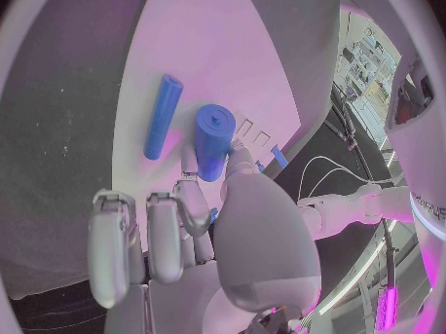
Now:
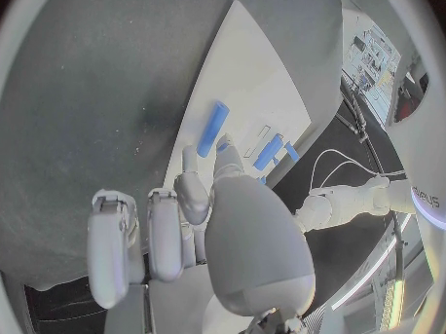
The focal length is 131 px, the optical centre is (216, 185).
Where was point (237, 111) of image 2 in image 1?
[204, 96]
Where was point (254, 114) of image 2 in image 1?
[231, 103]
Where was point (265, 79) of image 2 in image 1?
[244, 54]
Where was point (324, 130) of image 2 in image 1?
[313, 137]
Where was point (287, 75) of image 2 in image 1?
[275, 56]
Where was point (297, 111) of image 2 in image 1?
[286, 109]
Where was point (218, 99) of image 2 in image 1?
[172, 75]
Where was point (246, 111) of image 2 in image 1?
[219, 97]
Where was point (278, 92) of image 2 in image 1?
[264, 77]
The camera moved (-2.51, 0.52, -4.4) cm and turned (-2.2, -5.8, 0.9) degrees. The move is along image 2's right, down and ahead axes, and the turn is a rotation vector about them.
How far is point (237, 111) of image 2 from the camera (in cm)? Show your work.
In image 1: (204, 96)
Lens distortion: too large to triangulate
Depth by eye ≈ 14.2 cm
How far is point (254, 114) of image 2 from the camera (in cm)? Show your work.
In image 1: (231, 103)
Lens distortion: too large to triangulate
Depth by eye ≈ 16.2 cm
